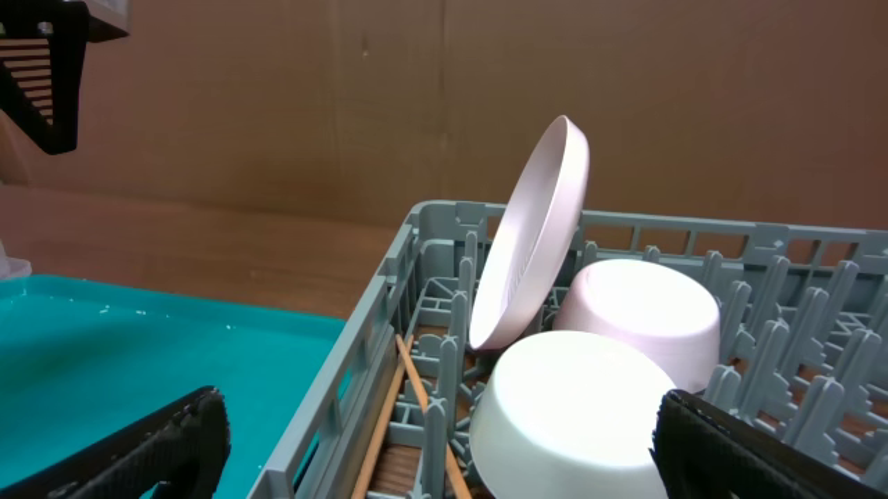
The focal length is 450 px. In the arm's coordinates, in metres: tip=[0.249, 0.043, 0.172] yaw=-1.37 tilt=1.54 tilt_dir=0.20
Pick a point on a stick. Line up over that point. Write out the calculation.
Stick: pixel (386, 409)
Going straight down, the gripper lands: below the image
Offset right in the image ~ -0.033 m
Offset up in the image ~ 0.157 m
Image right, in the arm's axes = (cos(yaw), sin(yaw)) = (cos(-1.37), sin(-1.37)) = (0.199, -0.980)
Image up, in the arm's axes = (-sin(yaw), cos(yaw)) = (0.980, 0.199)
Move = offset right * image right + offset up * image up = -0.033 * (0.199, -0.980) + 0.157 * (0.980, 0.199) = (0.147, 0.064) m
New position = tip + move = (0.249, 0.043) + (0.147, 0.064) = (0.396, 0.107) m
Length of the move = sqrt(0.147**2 + 0.064**2) = 0.160 m
Lined up to begin with (within 0.02 m)? 0.160 >= 0.02, so no
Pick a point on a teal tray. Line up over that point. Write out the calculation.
Teal tray: pixel (113, 347)
Going straight down, the gripper lands: below the image
Offset right in the image ~ -0.284 m
Offset up in the image ~ 0.241 m
Image right, in the arm's axes = (cos(yaw), sin(yaw)) = (cos(-1.37), sin(-1.37)) = (0.199, -0.980)
Image up, in the arm's axes = (-sin(yaw), cos(yaw)) = (0.980, 0.199)
Move = offset right * image right + offset up * image up = -0.284 * (0.199, -0.980) + 0.241 * (0.980, 0.199) = (0.180, 0.326) m
New position = tip + move = (0.249, 0.043) + (0.180, 0.326) = (0.429, 0.369) m
Length of the move = sqrt(0.180**2 + 0.326**2) = 0.372 m
Lined up to begin with (within 0.02 m)? 0.372 >= 0.02, so no
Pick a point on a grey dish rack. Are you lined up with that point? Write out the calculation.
Grey dish rack: pixel (799, 376)
Going straight down, the gripper lands: below the image
Offset right in the image ~ 0.296 m
Offset up in the image ~ 0.212 m
Image right, in the arm's axes = (cos(yaw), sin(yaw)) = (cos(-1.37), sin(-1.37)) = (0.199, -0.980)
Image up, in the arm's axes = (-sin(yaw), cos(yaw)) = (0.980, 0.199)
Move = offset right * image right + offset up * image up = 0.296 * (0.199, -0.980) + 0.212 * (0.980, 0.199) = (0.267, -0.248) m
New position = tip + move = (0.249, 0.043) + (0.267, -0.248) = (0.516, -0.205) m
Length of the move = sqrt(0.267**2 + (-0.248)**2) = 0.364 m
Lined up (within 0.02 m)? 0.364 >= 0.02, so no
